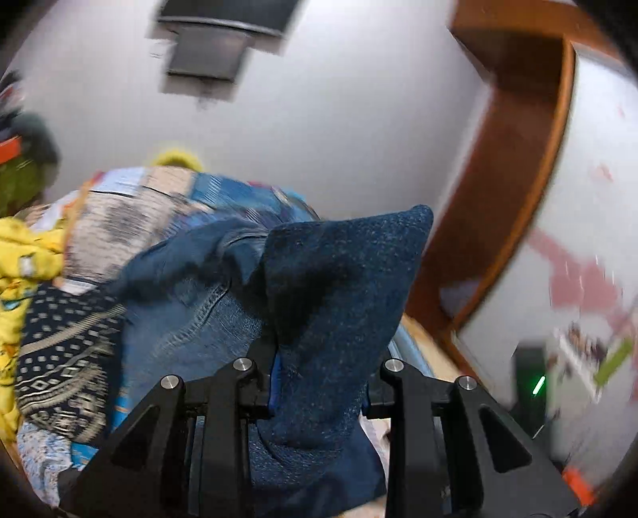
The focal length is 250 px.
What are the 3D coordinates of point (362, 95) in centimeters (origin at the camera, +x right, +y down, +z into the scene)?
(26.1, -99.1, 125.2)

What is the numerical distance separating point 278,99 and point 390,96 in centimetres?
73.8

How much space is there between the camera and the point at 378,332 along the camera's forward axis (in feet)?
0.251

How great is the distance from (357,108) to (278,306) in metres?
1.545

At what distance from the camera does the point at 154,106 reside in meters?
0.868

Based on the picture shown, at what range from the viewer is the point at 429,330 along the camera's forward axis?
54.08 inches

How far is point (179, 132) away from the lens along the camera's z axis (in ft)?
3.345

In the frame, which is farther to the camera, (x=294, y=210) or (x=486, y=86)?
(x=486, y=86)

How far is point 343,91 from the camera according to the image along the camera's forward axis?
3.935 feet

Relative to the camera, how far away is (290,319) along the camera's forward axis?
0.090 metres

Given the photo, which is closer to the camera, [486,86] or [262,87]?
[262,87]

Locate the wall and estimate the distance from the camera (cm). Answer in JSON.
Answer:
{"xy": [319, 120], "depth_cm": 127.3}

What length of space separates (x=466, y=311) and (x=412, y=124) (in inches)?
51.39

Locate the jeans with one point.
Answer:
(191, 318)

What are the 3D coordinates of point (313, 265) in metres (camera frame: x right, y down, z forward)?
(-0.002, 0.003, 0.085)

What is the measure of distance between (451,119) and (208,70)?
1.771 meters

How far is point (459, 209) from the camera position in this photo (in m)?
1.841

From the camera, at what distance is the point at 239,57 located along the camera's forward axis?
842 millimetres

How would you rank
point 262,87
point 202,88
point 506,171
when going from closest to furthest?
point 202,88, point 262,87, point 506,171
